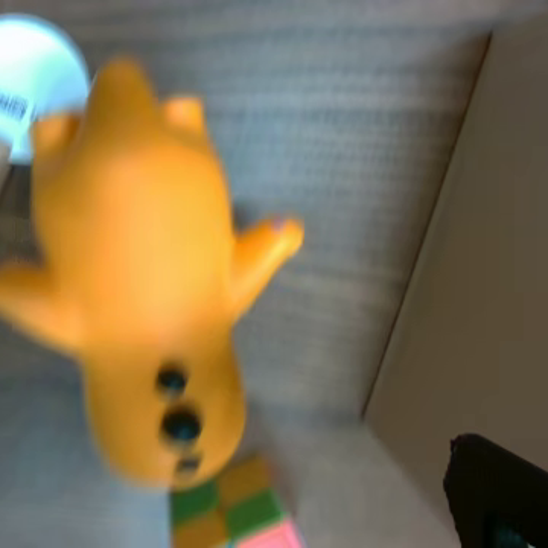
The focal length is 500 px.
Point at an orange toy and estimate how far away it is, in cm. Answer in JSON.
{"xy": [143, 286], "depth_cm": 15.2}
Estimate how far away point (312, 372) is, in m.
0.23
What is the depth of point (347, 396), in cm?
23.7
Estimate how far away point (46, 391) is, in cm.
22.0
